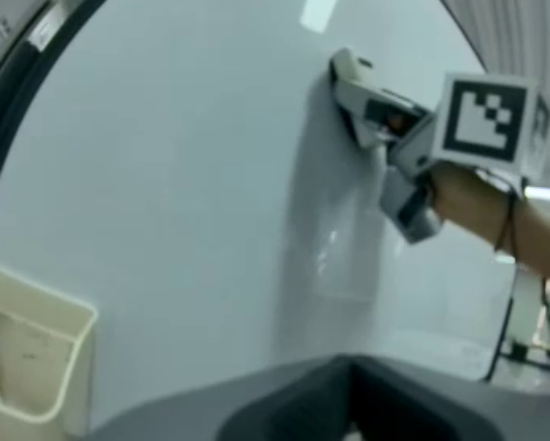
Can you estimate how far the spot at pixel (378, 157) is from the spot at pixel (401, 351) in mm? About 314 mm.
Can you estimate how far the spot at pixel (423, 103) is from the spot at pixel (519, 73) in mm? About 1991 mm.
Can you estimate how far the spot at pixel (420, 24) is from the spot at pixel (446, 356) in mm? About 705 mm.
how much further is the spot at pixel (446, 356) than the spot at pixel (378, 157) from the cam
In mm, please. About 95 mm.
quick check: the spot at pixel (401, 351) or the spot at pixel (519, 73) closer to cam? The spot at pixel (401, 351).
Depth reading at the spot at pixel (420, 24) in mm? About 330 mm.
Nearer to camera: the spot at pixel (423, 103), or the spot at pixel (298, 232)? The spot at pixel (298, 232).
